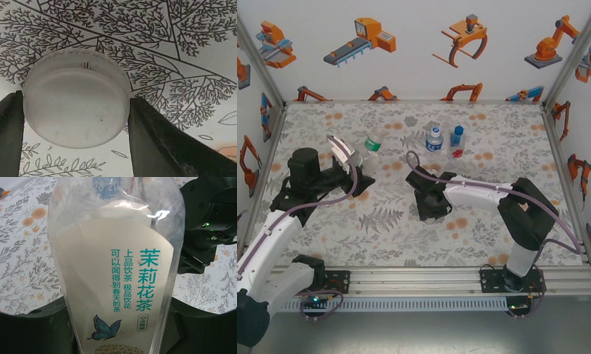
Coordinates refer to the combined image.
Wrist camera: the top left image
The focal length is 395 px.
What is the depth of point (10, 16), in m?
0.136
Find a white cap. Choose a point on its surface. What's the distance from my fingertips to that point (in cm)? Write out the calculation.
Where the fingertips would meet: at (75, 103), depth ~ 14.9 cm
White cap: at (78, 90), depth ~ 13.6 cm
Forward = object depth - fingertip depth = 13.6 - 14.9 = -1.3 cm
Right of the fingertips ~ 0.1 cm
Down from the fingertips ~ -0.6 cm
Distance = sqrt(forward**2 + right**2 + down**2) = sqrt((-1.3)**2 + 0.1**2 + (-0.6)**2) = 1.4 cm
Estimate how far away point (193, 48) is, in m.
0.138
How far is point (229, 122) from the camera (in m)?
0.157
